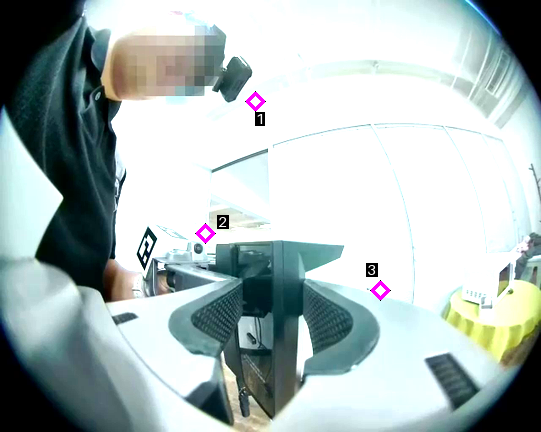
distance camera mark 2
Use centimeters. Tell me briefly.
I'd estimate 139.4 cm.
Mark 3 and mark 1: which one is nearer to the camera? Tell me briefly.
mark 3
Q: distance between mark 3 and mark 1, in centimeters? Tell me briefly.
Around 276.1 cm, point to point.
